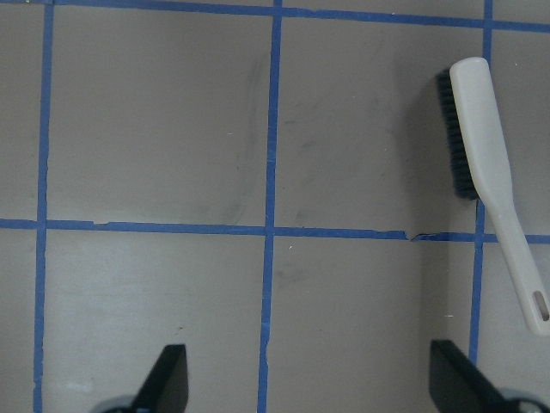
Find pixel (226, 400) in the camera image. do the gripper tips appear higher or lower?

higher

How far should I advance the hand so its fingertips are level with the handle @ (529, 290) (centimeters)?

20.5 cm

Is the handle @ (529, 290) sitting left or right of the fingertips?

right

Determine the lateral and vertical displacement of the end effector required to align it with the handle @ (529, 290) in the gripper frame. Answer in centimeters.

right by 21.9 cm and down by 3.9 cm

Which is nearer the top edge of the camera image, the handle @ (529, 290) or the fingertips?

the handle @ (529, 290)

